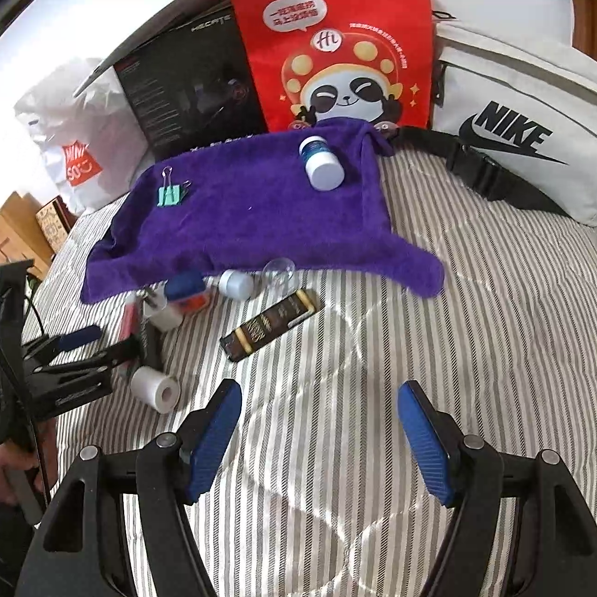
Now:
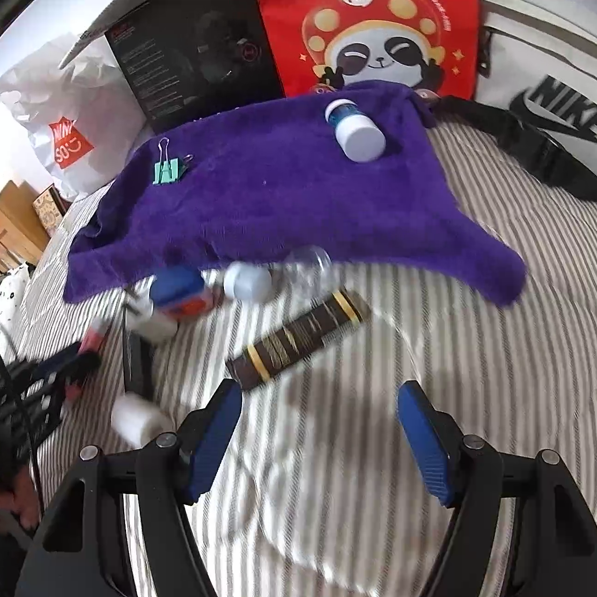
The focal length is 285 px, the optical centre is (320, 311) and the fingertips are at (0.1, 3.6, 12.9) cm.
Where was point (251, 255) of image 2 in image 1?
[240, 265]
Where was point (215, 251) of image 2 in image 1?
[213, 262]
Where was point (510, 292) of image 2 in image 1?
[431, 288]
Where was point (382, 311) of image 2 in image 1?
[332, 303]
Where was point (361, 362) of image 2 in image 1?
[315, 338]
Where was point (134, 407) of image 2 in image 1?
[148, 377]
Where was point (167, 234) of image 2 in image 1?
[174, 249]
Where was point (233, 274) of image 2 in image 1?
[226, 279]
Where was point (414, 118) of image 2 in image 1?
[370, 152]
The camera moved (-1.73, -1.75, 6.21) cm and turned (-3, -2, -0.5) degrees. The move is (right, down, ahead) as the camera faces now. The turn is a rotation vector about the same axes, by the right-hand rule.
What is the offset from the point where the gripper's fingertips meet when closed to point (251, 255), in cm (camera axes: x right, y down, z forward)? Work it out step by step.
Match in image 1: (240, 265)
Lens distortion: small
Corrected for the turn = (240, 265) rotated by (3, 2, 0.5) degrees = (250, 249)
Shift in y = 249 − 255 = -6 px, too small to triangulate
Depth by eye ≈ 16.7 cm
Right of the camera ≈ -4.2 cm
Down from the camera ≈ -3.4 cm
From the fingertips = (right, down, depth) − fingertips = (-4.2, -3.4, 16.7) − (0.1, 3.6, 12.9) = (-4.3, -7.0, 3.8) cm
Is that point where the fingertips would close? no
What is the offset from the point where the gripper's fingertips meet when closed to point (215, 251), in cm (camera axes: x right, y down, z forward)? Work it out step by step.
Match in image 1: (213, 262)
Lens distortion: small
Corrected for the turn = (213, 262) rotated by (3, 2, 0.5) degrees = (224, 246)
Shift in x = 224 − 215 = 9 px, too small to triangulate
Depth by eye ≈ 16.8 cm
Right of the camera ≈ -6.6 cm
Down from the camera ≈ -3.8 cm
From the fingertips = (right, down, depth) − fingertips = (-6.6, -3.8, 16.8) − (0.1, 3.6, 12.9) = (-6.7, -7.4, 3.9) cm
Is that point where the fingertips would close? no
